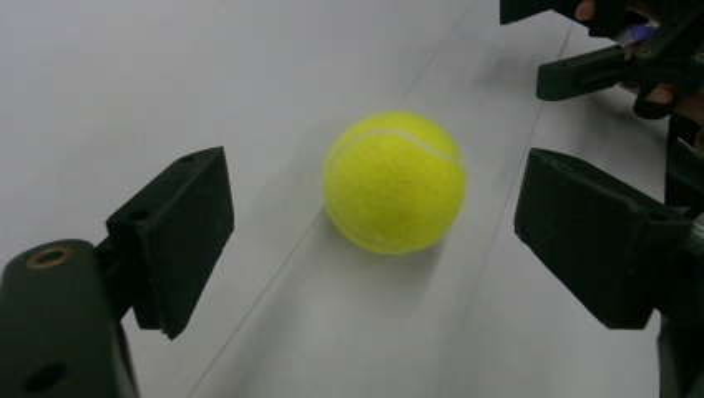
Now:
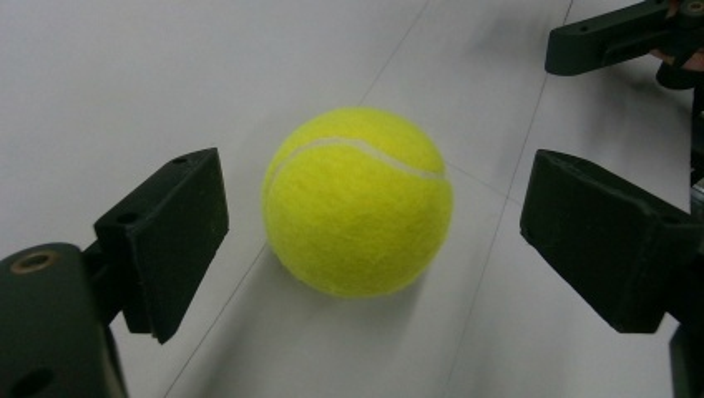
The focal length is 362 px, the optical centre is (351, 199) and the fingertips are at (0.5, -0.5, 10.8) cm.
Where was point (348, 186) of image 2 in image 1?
[394, 160]
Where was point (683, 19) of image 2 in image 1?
[637, 60]
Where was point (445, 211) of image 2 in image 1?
[461, 186]
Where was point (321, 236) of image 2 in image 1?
[373, 195]
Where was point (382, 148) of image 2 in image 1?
[417, 136]
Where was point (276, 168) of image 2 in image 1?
[337, 151]
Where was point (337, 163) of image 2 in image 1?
[386, 144]
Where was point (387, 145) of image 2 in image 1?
[421, 134]
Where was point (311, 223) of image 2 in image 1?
[366, 185]
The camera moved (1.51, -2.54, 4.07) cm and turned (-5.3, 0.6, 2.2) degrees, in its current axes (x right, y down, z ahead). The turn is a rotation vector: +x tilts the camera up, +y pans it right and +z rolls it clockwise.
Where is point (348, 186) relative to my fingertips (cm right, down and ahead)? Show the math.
Same point in image 1: (394, 160)
Lens distortion: small
Corrected for the turn = (394, 160) rotated by (5.3, -0.6, -2.2) degrees = (389, 124)
Parallax in y = 124 - 186 = -62 px
Pixels from centre = 124 - 199 = -75 px
Depth = (focal length · move down - pixels from centre · move ahead) / parallax = (362 · (-2.54) - (-75) · 4.07) / (-62) = (-919.48 - (-305.25)) / (-62) = -614.23 / (-62) = 9.9 cm
Right of the camera = (x - centre x) · depth / focal length = (348 - 351) · 9.9 / 362 = -0.1 cm
Down from the camera = (y - centre y) · depth / focal length = (186 - 199) · 9.9 / 362 = -0.4 cm
From the fingertips = (right, down, depth) - fingertips = (-0.1, -0.4, 9.9) - (0.5, -0.5, 10.8) = (-0.6, 0.1, -0.9) cm
Would closing now pinch that exact spot? yes
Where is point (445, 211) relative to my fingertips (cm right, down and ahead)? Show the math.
Same point in image 1: (461, 186)
Lens distortion: small
Corrected for the turn = (461, 186) rotated by (5.3, -0.6, -2.2) degrees = (457, 148)
Parallax in y = 148 - 211 = -63 px
Pixels from centre = 148 - 199 = -51 px
Depth = (focal length · move down - pixels from centre · move ahead) / parallax = (362 · (-2.54) - (-51) · 4.07) / (-63) = (-919.48 - (-207.57)) / (-63) = -711.91 / (-63) = 11.3 cm
Right of the camera = (x - centre x) · depth / focal length = (445 - 351) · 11.3 / 362 = 2.9 cm
Down from the camera = (y - centre y) · depth / focal length = (211 - 199) · 11.3 / 362 = 0.4 cm
From the fingertips = (right, down, depth) - fingertips = (2.9, 0.4, 11.3) - (0.5, -0.5, 10.8) = (2.4, 0.9, 0.5) cm
Would closing now pinch that exact spot? maybe
